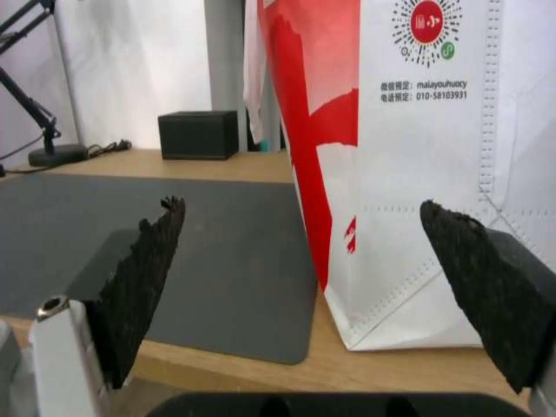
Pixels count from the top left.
In camera coordinates, the point at x=256, y=39 has a depth of 294 millimeters.
From the viewpoint of this photo, the point at x=196, y=214 is 519 millimeters away.
From the look of it, the point at x=342, y=358 is 258 millimeters from the camera.
The point at x=103, y=235 is at a depth of 468 millimeters.
The point at x=47, y=179 sits deeper in the scene than the point at x=538, y=139, by 502 millimeters.
The depth at the point at x=286, y=203 is 549 millimeters.
